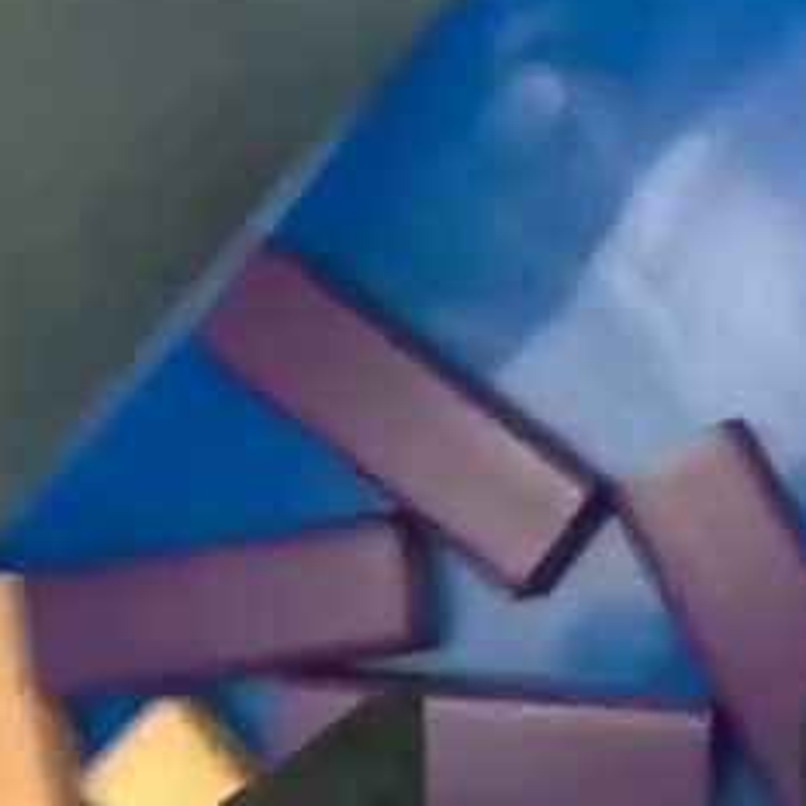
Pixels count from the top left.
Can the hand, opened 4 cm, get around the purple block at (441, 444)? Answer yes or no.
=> Yes
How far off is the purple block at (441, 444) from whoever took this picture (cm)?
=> Maybe 18.6 cm.
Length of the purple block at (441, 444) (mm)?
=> It's 76 mm long.
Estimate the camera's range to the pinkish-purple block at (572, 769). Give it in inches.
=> I'd say 7.2 in.
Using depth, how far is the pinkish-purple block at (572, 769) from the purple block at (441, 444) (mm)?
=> About 57 mm.
